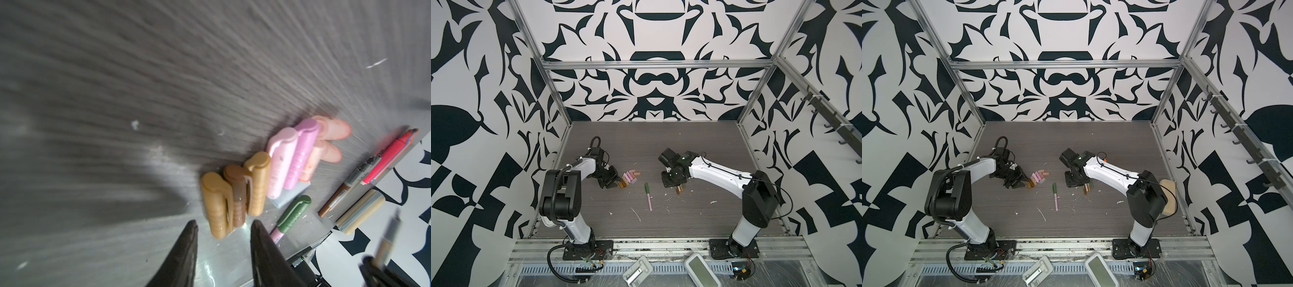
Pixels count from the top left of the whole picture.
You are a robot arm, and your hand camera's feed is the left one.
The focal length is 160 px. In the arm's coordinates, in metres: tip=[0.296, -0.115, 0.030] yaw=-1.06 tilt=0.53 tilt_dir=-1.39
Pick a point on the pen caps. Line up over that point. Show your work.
Pen caps: at (274, 170)
Going straight down, the gripper lands at: (216, 221)
Error right in the image ≈ 0.044 m
Error up in the image ≈ 0.018 m
Image right, in the arm's axes = (cos(yaw), sin(yaw)) = (cos(-1.06), sin(-1.06)) = (0.489, -0.872)
Image up, in the arm's axes = (-sin(yaw), cos(yaw)) = (0.872, 0.489)
Move = error right * image right + error up * image up = 0.044 * (0.489, -0.872) + 0.018 * (0.872, 0.489) = (0.037, -0.030) m
Goal = tip + move = (0.296, -0.115) + (0.037, -0.030) = (0.333, -0.145) m
Length of the move = sqrt(0.037^2 + (-0.030)^2) = 0.048 m
Lined up before the move (within 0.02 m)? 0.048 >= 0.02, so no
